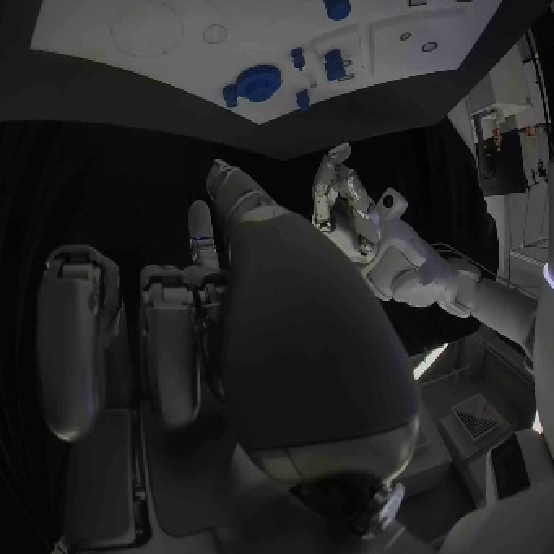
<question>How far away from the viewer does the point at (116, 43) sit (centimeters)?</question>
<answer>roughly 10.5 cm</answer>
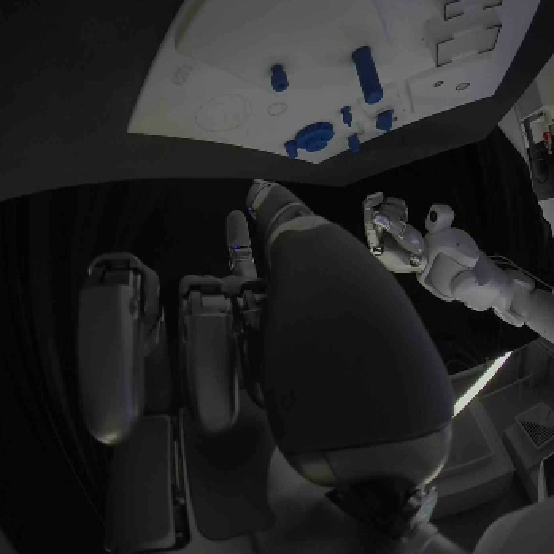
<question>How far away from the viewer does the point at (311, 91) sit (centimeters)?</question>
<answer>roughly 19.1 cm</answer>
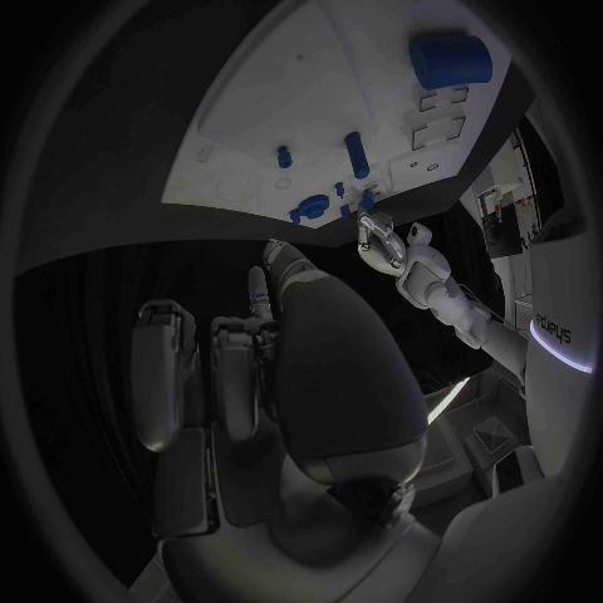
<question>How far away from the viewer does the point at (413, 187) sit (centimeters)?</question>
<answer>roughly 29.4 cm</answer>
